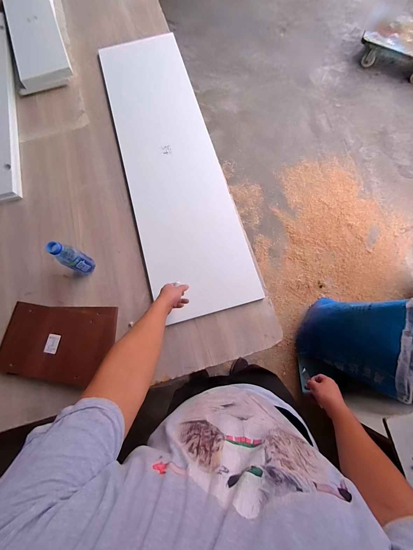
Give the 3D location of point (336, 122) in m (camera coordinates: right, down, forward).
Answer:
(1.116, -1.311, 1.988)

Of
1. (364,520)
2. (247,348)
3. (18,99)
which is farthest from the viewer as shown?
(18,99)

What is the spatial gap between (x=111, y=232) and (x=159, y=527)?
0.887m

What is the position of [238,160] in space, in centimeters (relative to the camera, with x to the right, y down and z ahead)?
(25.4, -91.8, 186.1)

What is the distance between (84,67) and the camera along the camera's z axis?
119.5 centimetres

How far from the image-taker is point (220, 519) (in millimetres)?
204

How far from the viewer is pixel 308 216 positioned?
1703 mm

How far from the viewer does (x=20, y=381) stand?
80.5 centimetres

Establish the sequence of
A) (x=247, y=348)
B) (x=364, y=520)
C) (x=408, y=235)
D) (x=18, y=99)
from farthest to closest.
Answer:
(x=408, y=235) > (x=18, y=99) > (x=247, y=348) > (x=364, y=520)

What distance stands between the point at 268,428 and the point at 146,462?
17.3 centimetres

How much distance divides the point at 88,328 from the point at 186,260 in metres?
0.414

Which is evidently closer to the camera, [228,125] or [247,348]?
[247,348]

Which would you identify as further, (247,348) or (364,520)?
(247,348)

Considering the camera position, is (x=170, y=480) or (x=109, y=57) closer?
(x=170, y=480)

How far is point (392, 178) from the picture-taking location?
1.841 meters

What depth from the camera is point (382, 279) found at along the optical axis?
5.167 feet

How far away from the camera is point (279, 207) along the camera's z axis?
1.712 metres

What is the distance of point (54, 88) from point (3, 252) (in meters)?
0.895

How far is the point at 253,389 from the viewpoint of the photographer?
2.055 ft

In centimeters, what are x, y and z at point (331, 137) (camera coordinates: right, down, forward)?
(104.9, -114.8, 194.1)

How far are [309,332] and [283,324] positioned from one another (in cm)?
18.0

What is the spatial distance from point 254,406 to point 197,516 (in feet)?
0.683

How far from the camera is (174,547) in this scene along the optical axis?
0.588 ft
